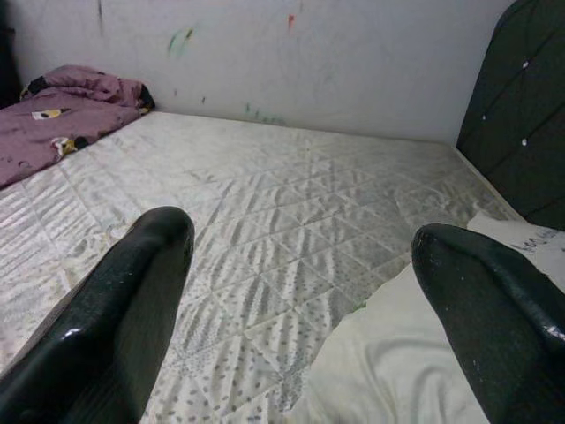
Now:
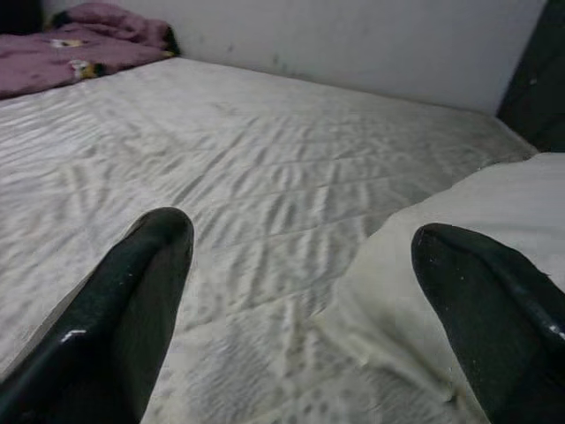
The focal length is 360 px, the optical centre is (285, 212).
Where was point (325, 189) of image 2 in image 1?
[295, 263]
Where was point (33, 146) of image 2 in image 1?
[27, 250]
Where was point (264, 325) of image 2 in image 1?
out of view
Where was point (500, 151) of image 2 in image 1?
[459, 190]
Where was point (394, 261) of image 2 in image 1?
[344, 371]
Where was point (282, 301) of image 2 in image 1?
[259, 399]
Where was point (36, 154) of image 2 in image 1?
[31, 259]
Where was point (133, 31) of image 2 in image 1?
[109, 92]
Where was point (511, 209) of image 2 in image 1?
[433, 323]
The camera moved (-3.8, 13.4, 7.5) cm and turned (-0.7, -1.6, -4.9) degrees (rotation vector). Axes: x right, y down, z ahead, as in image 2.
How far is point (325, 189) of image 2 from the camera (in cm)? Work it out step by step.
Match in image 1: (295, 263)
Lens distortion: small
With the camera's turn undone = (295, 263) rotated by (0.7, 1.6, 4.9) degrees = (301, 260)
Disparity in y = 260 − 189 = 71 px
Pixels from centre = 260 − 212 = 48 px
Depth = (focal length × move down − pixels from centre × move ahead) / disparity = (360 × 13.4 − 48 × 7.5) / 71 = (4824 − 360) / 71 = 4464 / 71 = 62.9 cm
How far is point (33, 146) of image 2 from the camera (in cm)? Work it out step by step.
Match in image 1: (27, 250)
Lens distortion: small
With the camera's turn undone = (27, 250) rotated by (0.7, 1.6, 4.9) degrees = (40, 224)
Disparity in y = 224 − 146 = 78 px
Pixels from centre = 224 − 212 = 12 px
Depth = (focal length × move down − pixels from centre × move ahead) / disparity = (360 × 13.4 − 12 × 7.5) / 78 = (4824 − 90) / 78 = 4734 / 78 = 60.7 cm
